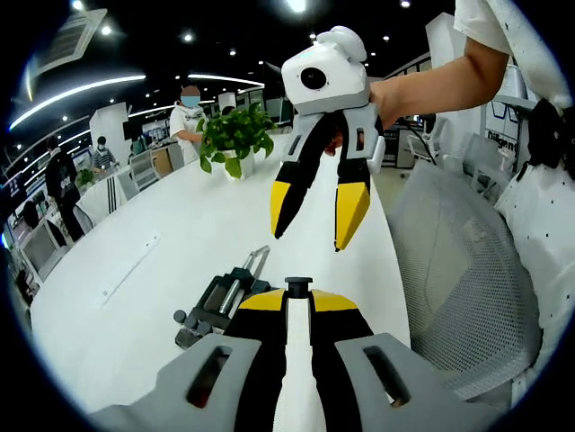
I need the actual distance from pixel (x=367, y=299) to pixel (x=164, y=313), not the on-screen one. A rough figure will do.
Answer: 338 millimetres.
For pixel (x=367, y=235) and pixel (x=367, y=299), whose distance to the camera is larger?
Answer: Pixel (x=367, y=235).
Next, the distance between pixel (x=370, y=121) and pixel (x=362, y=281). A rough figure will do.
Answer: 242 millimetres.
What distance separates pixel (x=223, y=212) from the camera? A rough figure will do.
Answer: 531 millimetres.
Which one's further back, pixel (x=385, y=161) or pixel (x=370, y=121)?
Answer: Pixel (x=385, y=161).
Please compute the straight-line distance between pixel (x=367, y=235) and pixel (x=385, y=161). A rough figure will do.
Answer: 2865 millimetres.
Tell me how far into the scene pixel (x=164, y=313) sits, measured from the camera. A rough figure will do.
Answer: 236 millimetres.
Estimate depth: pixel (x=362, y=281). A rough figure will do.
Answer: 280 millimetres.
